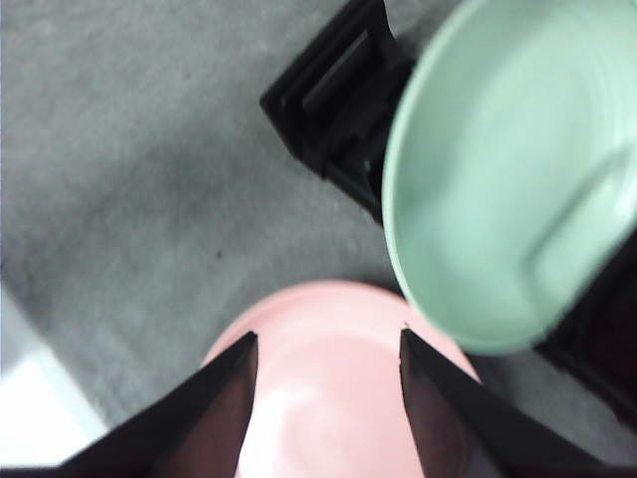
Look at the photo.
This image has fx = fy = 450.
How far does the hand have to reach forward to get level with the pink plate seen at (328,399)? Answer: 14.9 cm more.
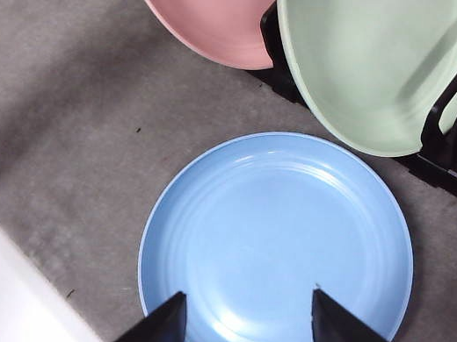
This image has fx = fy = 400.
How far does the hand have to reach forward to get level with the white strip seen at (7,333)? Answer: 17.2 cm more.
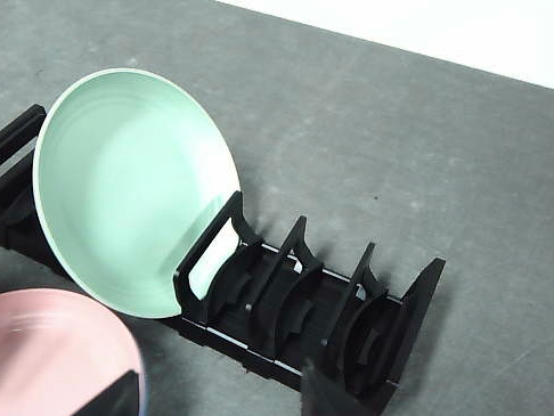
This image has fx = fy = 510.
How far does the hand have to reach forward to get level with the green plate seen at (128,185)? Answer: 32.2 cm more.
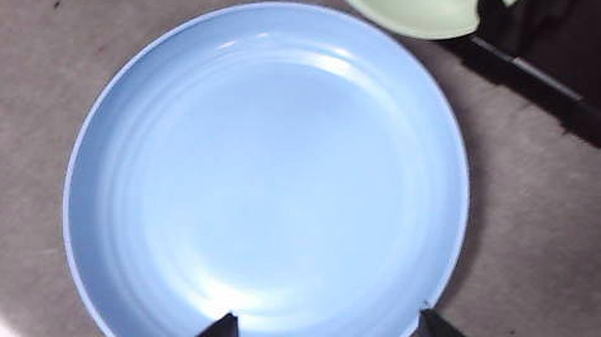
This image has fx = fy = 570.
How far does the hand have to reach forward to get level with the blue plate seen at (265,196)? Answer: 17.6 cm more.
